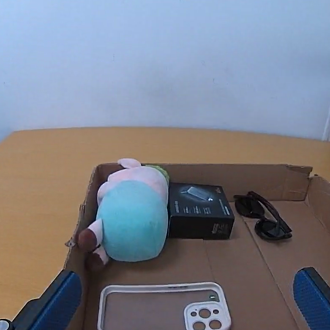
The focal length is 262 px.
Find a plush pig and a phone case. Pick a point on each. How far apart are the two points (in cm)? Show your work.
Plush pig: at (131, 214), depth: about 31.9 cm
Phone case: at (164, 310), depth: about 29.7 cm
Difference in the image plane: about 12.4 cm
Depth difference = 31.9 - 29.7 = 2.2 cm
Straight-line distance = sqrt(difference in the image plane^2 + depth difference^2) = sqrt(12.4^2 + 2.2^2) = 12.6 cm
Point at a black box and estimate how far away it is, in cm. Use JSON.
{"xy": [201, 218], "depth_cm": 40.0}
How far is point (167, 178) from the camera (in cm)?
46.0
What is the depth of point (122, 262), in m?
0.357
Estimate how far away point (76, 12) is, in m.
0.701
